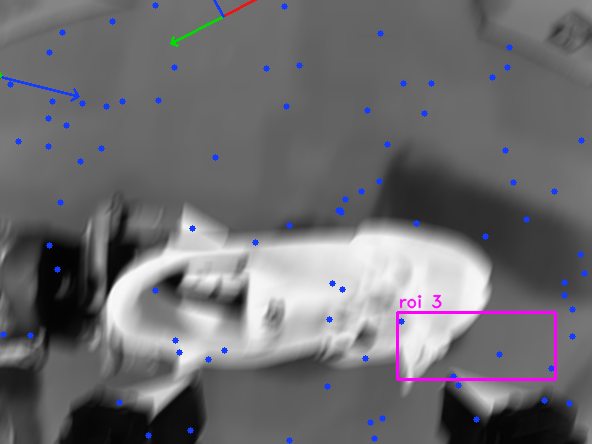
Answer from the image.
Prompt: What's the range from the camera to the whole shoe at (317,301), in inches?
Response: 7.8 inches

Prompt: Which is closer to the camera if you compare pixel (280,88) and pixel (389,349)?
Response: Pixel (389,349)

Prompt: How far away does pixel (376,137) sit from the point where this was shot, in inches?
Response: 11.9 inches

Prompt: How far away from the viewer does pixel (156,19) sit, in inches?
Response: 11.8 inches

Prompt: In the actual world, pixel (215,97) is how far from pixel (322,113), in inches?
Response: 4.0 inches

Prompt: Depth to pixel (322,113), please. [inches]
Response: 11.8 inches

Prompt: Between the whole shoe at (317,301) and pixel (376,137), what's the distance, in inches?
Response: 7.0 inches

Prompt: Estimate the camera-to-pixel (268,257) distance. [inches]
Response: 7.5 inches

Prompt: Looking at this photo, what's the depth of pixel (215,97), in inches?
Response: 11.6 inches

